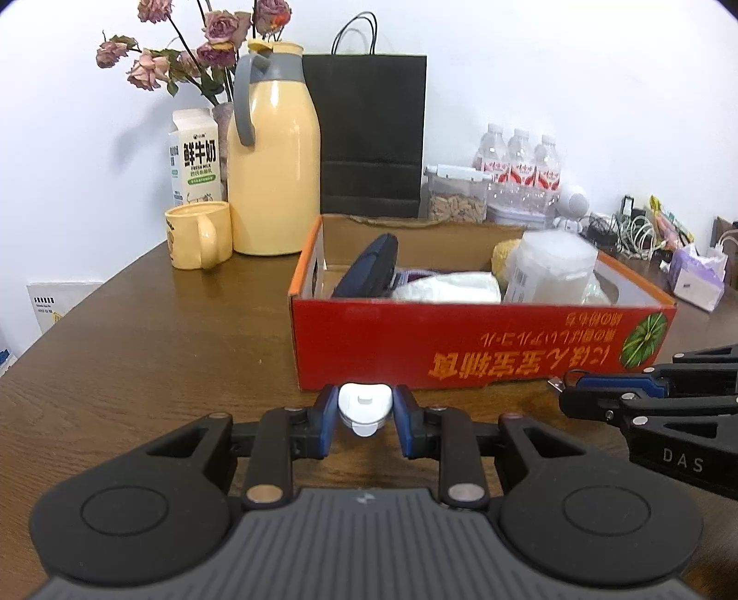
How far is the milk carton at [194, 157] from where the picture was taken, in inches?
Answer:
around 18 inches
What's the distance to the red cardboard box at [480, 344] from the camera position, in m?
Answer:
around 0.21 metres
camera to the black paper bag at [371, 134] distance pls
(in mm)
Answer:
around 527 millimetres
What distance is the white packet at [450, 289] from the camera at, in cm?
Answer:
around 25 centimetres
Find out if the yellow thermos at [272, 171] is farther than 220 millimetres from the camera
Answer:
yes
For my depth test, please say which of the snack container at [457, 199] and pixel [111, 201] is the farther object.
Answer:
pixel [111, 201]
